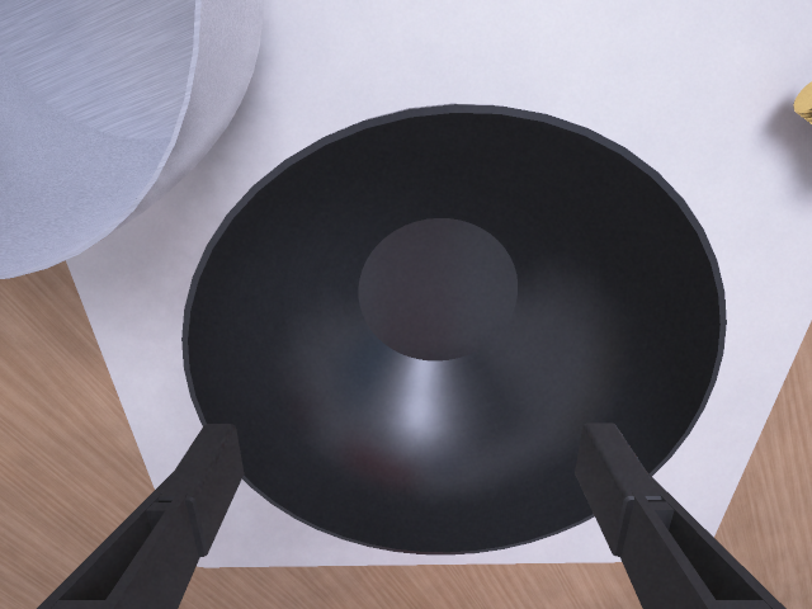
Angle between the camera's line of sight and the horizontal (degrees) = 62
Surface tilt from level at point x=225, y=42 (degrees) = 87
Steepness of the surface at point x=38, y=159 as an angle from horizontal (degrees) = 76
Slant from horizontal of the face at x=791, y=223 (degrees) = 0
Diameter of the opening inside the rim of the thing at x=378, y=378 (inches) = 7.3
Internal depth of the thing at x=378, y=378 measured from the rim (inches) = 3.0
